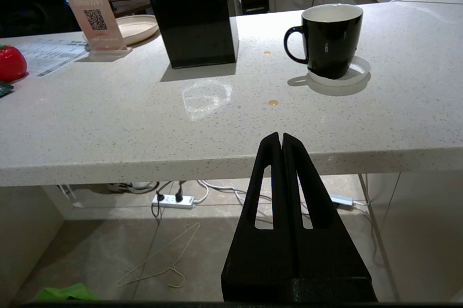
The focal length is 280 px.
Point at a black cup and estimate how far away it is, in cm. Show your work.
Position in the image: (331, 39)
Opposite edges: (288, 29), (357, 45)
Size in pixels = √((357 − 288)² + (45 − 29)²) = 71 px
Real size ≈ 10.8 cm
Distance = focal length × real size / size in pixels = 280 × 10.8 / 71 = 42.6 cm
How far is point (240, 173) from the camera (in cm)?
33.6
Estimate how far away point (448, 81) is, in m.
0.410
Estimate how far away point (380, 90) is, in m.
0.415
